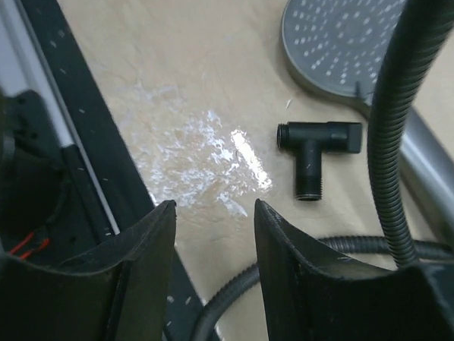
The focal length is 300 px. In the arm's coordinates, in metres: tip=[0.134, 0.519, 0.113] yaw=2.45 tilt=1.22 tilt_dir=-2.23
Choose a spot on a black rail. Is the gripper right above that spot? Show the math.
Black rail: pixel (83, 187)
Where the gripper would land: (224, 232)
Error right in the image ≈ -0.118 m
Error up in the image ≈ 0.037 m
Image right, in the arm's axes = (cos(yaw), sin(yaw)) = (cos(2.45), sin(2.45)) = (-0.770, 0.638)
Image up, in the arm's axes = (-sin(yaw), cos(yaw)) = (-0.638, -0.770)
Move = error right · image right + error up · image up = -0.118 · (-0.770, 0.638) + 0.037 · (-0.638, -0.770) = (0.067, -0.104) m
Target = tip + move = (0.134, 0.519) + (0.067, -0.104) = (0.201, 0.415) m
Length of the move = √(0.067² + (-0.104)²) = 0.124 m
Lined up (within 0.02 m)? 0.124 ≥ 0.02, so no
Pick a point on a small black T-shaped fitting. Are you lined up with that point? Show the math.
Small black T-shaped fitting: pixel (314, 147)
Where the gripper would land: (224, 232)
Error right in the image ≈ 0.071 m
Error up in the image ≈ 0.063 m
Image right, in the arm's axes = (cos(yaw), sin(yaw)) = (cos(2.45), sin(2.45)) = (-0.770, 0.638)
Image up, in the arm's axes = (-sin(yaw), cos(yaw)) = (-0.638, -0.770)
Move = error right · image right + error up · image up = 0.071 · (-0.770, 0.638) + 0.063 · (-0.638, -0.770) = (-0.095, -0.003) m
Target = tip + move = (0.134, 0.519) + (-0.095, -0.003) = (0.039, 0.516) m
Length of the move = √((-0.095)² + (-0.003)²) = 0.095 m
Lined up (within 0.02 m)? 0.095 ≥ 0.02, so no
